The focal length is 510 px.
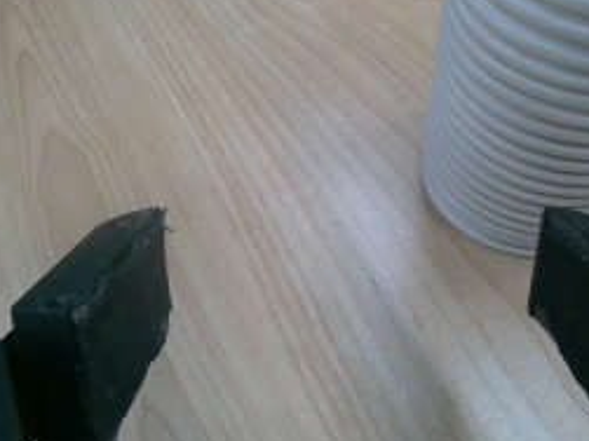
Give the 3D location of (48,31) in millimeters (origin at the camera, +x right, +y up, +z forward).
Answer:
(-122, 94, 254)

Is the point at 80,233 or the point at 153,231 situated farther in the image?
the point at 80,233

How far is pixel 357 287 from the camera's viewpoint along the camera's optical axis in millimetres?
167

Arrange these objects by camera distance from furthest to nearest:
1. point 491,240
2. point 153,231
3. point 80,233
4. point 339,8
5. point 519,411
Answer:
1. point 339,8
2. point 80,233
3. point 491,240
4. point 519,411
5. point 153,231

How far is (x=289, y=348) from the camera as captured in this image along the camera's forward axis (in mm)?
160

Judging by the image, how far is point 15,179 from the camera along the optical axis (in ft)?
0.686

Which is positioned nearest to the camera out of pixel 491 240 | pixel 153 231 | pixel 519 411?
pixel 153 231

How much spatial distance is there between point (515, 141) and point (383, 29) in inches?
4.84

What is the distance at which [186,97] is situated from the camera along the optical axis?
8.64 inches

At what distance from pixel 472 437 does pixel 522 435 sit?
0.013 metres

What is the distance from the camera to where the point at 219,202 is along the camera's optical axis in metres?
0.190

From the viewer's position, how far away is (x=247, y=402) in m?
0.153

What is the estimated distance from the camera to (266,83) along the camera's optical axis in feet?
0.714

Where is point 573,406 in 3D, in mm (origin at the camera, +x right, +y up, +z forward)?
(78, -52, 140)

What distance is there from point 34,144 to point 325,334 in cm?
14.9

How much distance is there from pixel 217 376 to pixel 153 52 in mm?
154

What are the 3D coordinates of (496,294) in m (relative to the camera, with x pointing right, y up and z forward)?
(0.063, -0.023, 0.159)

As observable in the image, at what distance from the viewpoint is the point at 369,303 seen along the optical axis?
163 mm

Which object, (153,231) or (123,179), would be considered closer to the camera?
(153,231)

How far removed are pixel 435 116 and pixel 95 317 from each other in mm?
120

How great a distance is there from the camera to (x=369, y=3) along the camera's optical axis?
0.770 ft

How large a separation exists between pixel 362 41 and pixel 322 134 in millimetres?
55

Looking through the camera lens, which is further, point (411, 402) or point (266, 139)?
point (266, 139)
